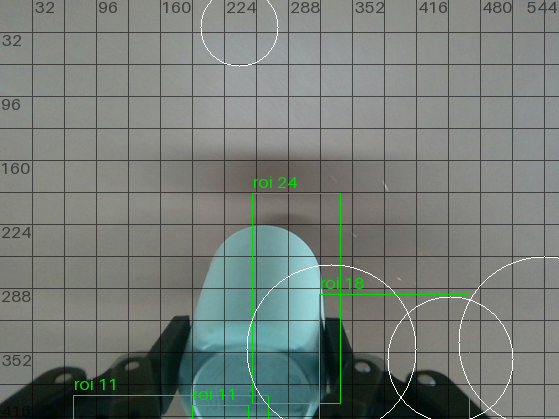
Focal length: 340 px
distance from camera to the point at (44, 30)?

22.8 cm

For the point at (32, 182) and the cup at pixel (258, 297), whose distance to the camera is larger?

the point at (32, 182)

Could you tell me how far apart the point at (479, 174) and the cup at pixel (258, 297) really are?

20.3 cm

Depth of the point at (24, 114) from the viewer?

24.3 cm

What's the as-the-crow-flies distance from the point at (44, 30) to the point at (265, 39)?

15.0 cm

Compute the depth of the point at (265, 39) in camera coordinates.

22.9 cm

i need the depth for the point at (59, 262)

27.1 cm

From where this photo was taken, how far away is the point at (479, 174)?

25.0 cm

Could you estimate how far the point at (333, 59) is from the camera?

23.2 cm

